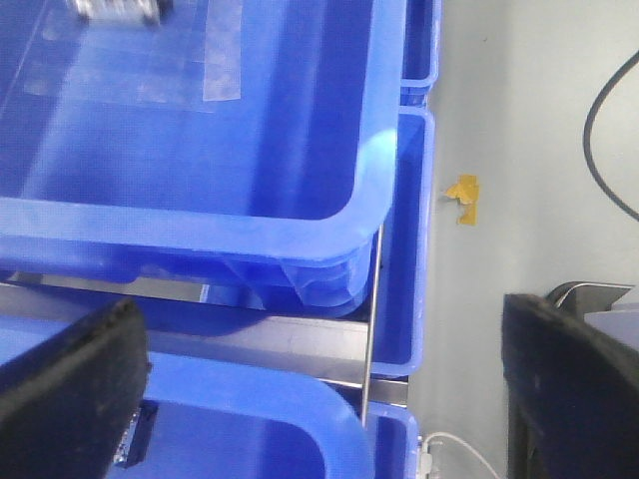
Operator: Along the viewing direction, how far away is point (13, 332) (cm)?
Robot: Approximately 17.4 centimeters
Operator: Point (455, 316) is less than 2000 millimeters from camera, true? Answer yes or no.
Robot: Yes
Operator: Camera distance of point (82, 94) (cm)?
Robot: Approximately 40.4 centimeters
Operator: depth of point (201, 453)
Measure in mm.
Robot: Approximately 300 millimeters
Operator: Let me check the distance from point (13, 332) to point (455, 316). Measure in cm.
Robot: Approximately 97.8 centimeters
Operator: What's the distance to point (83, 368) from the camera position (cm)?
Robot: Approximately 7.1 centimeters
